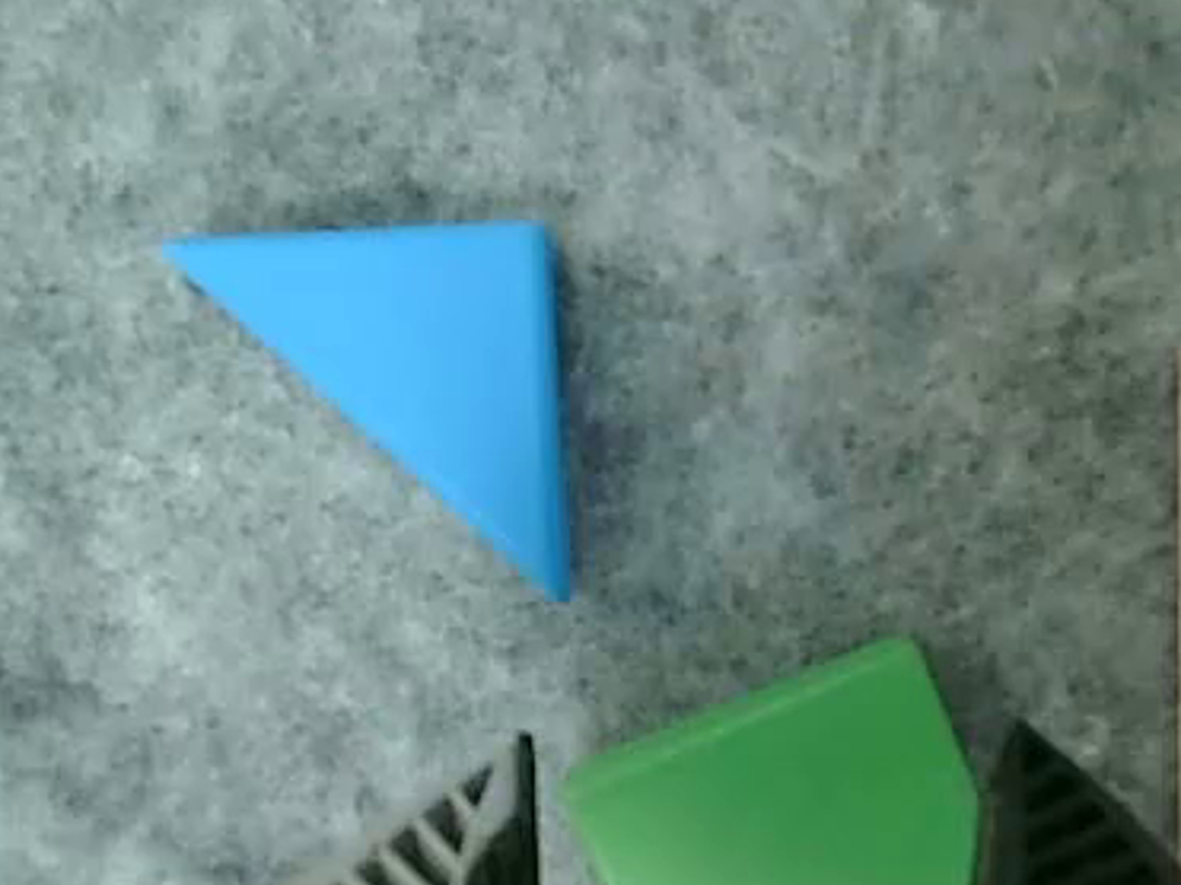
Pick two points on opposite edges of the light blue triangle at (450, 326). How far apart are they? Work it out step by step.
Real span ≈ 2.2 cm
Edge pixels: (361, 428), (543, 223)
Span in pixels = √((543 - 361)² + (428 - 223)²) = 274 px
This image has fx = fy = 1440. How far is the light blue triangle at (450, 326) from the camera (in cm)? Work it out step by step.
Depth = focal length · real span / span in pixels = 1440 · 2.2 / 274 = 11.6 cm
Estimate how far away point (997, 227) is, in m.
0.120
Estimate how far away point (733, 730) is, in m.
0.120
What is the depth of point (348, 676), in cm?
13.3
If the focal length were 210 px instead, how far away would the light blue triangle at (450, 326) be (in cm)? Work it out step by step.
Depth = focal length · real span / span in pixels = 210 · 2.2 / 274 = 1.7 cm
